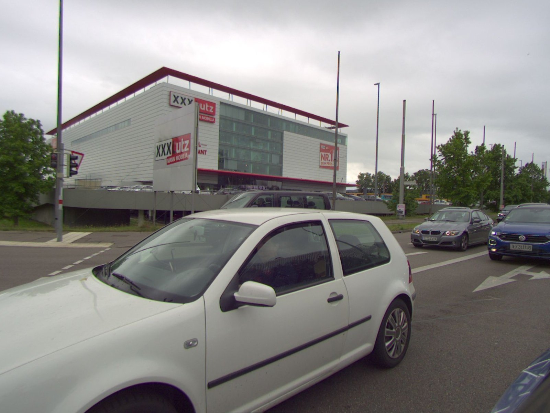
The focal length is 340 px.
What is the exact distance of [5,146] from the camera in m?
23.6

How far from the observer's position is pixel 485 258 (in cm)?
1006

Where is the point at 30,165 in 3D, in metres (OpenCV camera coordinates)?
(-17.97, -2.90, 24.23)

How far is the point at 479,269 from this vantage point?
8189 millimetres

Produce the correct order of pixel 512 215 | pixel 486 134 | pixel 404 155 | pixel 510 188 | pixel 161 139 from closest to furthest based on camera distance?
pixel 512 215
pixel 161 139
pixel 404 155
pixel 486 134
pixel 510 188

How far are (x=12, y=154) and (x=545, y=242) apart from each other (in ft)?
96.2

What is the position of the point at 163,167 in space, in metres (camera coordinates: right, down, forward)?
(-6.41, -2.17, 19.16)

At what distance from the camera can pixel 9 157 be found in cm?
2321

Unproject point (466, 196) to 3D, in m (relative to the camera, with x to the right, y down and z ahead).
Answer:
(23.26, -1.14, 42.81)

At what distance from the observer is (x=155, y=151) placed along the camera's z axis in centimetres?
1994

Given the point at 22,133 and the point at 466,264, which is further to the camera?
the point at 22,133

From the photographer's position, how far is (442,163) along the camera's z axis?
144 feet

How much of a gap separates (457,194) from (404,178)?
1786 cm

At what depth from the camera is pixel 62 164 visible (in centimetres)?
1215

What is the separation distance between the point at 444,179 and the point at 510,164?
15.7 m

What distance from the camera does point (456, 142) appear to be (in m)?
42.2

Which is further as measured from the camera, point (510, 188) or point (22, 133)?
point (510, 188)

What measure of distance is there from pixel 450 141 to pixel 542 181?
40.7 metres

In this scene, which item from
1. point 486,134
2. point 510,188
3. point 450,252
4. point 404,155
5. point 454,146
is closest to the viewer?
point 450,252

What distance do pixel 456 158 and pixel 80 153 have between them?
4219 centimetres

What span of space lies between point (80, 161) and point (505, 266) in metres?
14.4

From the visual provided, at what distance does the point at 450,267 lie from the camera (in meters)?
8.51
